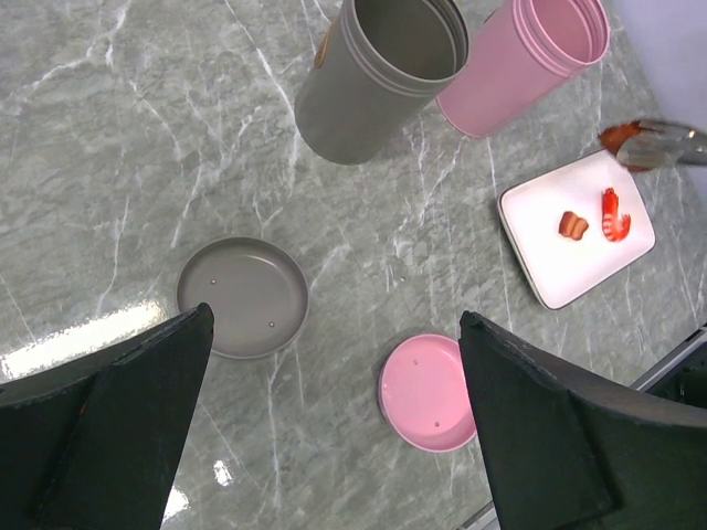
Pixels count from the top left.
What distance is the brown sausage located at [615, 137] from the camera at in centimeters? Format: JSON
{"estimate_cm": 44.4}
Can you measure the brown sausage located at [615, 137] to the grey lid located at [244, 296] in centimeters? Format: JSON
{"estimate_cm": 40.8}
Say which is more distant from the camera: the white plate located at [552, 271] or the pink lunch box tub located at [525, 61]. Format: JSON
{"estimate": "white plate"}
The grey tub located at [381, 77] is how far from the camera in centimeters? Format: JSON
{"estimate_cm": 32.5}
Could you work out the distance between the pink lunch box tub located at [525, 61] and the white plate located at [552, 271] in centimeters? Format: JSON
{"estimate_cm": 24.7}
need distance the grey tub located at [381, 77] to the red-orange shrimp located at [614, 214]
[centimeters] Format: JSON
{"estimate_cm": 43.0}
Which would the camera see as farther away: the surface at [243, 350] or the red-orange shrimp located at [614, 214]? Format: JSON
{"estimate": "red-orange shrimp located at [614, 214]"}
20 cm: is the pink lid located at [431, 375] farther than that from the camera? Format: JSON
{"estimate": true}
